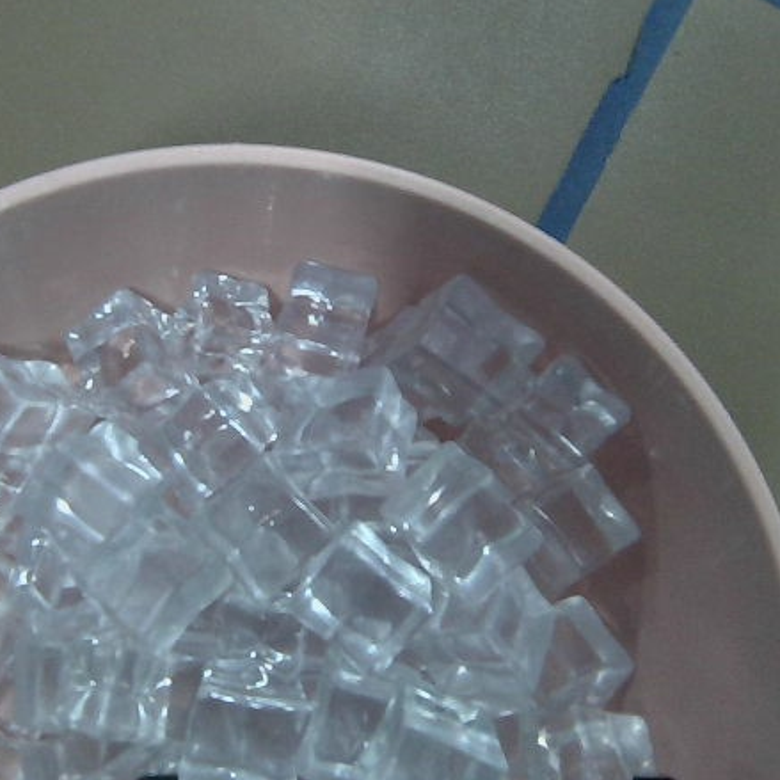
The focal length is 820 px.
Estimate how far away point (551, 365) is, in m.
0.17
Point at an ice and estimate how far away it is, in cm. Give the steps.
Pixel: (361, 599)
Opposite edges: (317, 558), (409, 636)
Size in the image = √((409 - 317)² + (636 - 558)²) = 121 px
Real size ≈ 2.6 cm
Depth = focal length × real size / size in the image = 820 × 2.6 / 121 = 17.6 cm
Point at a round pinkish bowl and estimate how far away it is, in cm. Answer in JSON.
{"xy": [706, 599], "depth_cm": 16.5}
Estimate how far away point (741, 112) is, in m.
0.24
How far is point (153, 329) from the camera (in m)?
0.19
